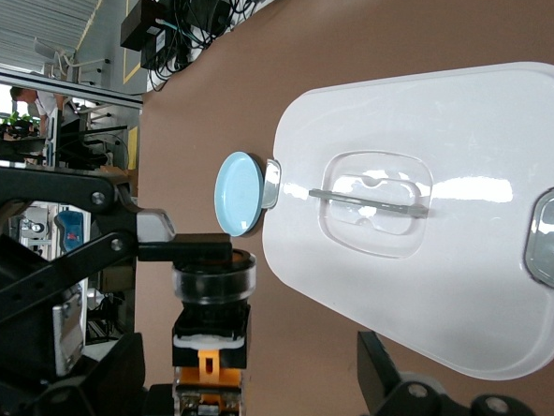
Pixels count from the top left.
Q1. Please report the distance between the lens and the switch at pixel (x=211, y=350).
(A) 0.10 m
(B) 0.40 m
(C) 0.05 m
(D) 0.20 m
A1. D

Q2. Distance of the surface at (x=249, y=266) from the lens?
(A) 0.41 m
(B) 0.21 m
(C) 0.81 m
(D) 0.10 m
A2. B

Q3. Distance from the switch at pixel (x=211, y=350) to the surface at (x=367, y=309)?
(A) 0.19 m
(B) 0.11 m
(C) 0.32 m
(D) 0.07 m
A3. A

Q4. What's the camera's distance to the surface at (x=367, y=309)?
(A) 0.35 m
(B) 0.22 m
A4. A

Q5. distance from the surface at (x=180, y=136) to the surface at (x=285, y=216)?
(A) 7.53 m
(B) 1.58 m
(C) 0.73 m
(D) 3.45 m
A5. C

Q6. I need to know if the surface at (x=285, y=216) is closer than 1 m to the camera.
(A) No
(B) Yes
A6. B

Q7. Depth of the surface at (x=180, y=136) from the viewer?
(A) 2.31 m
(B) 1.07 m
A7. B

